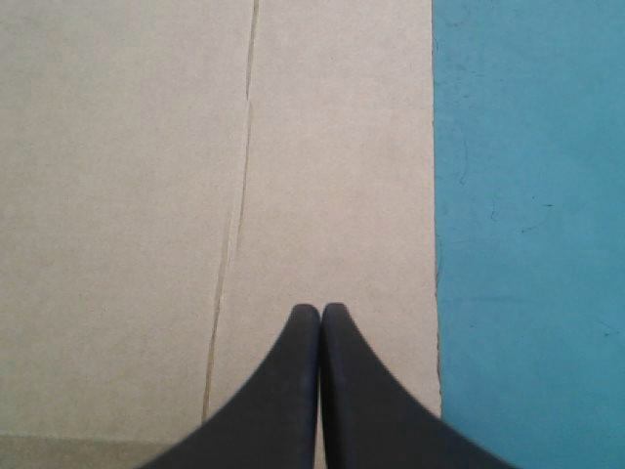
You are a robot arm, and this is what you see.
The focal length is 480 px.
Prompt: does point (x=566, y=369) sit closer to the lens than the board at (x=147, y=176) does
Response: Yes.

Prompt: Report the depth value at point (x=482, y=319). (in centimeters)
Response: 22.5 centimeters.

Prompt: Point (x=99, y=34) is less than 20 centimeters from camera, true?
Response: No.

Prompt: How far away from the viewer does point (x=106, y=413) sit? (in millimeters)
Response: 216 millimeters.

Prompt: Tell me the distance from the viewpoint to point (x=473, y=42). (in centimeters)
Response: 27.2 centimeters.

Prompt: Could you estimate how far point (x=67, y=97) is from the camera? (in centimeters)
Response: 26.8 centimeters.

